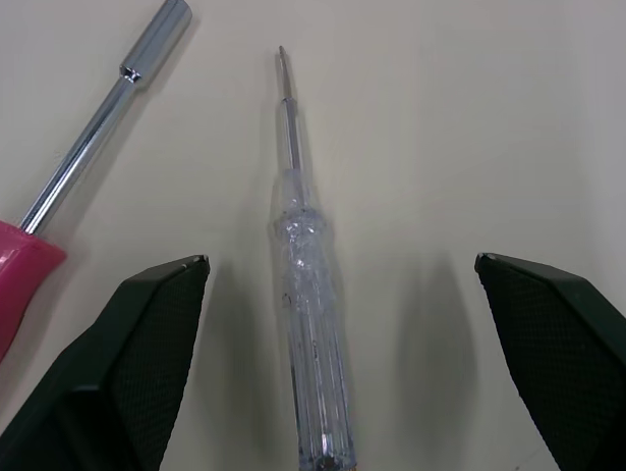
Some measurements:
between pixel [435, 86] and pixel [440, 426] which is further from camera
Pixel [435, 86]
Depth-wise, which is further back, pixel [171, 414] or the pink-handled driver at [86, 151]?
The pink-handled driver at [86, 151]
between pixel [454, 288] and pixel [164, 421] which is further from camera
Pixel [454, 288]
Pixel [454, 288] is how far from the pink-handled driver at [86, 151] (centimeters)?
12 centimetres
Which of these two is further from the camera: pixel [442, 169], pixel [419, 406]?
Pixel [442, 169]
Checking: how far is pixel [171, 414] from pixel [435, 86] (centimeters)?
12 centimetres
